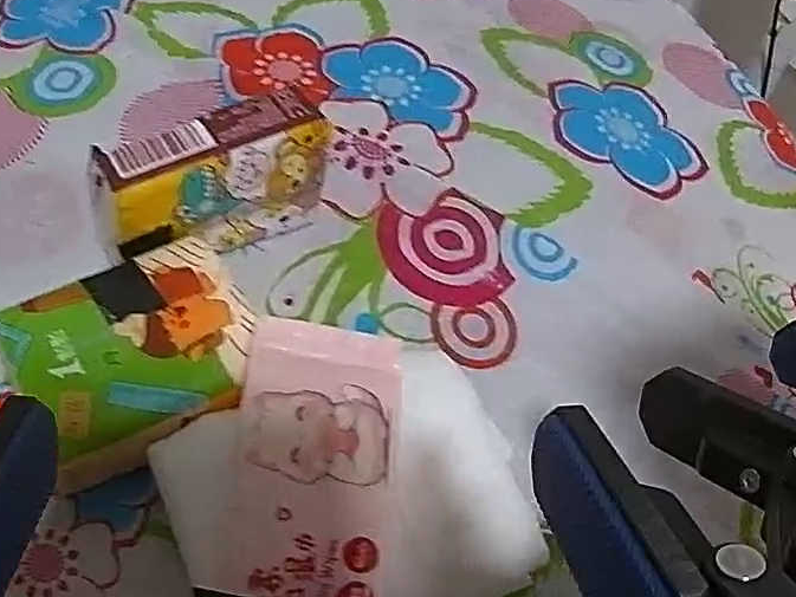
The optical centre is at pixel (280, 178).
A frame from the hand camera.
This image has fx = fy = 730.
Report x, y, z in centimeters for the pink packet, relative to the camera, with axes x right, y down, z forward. (0.5, 5.8, 16.7)
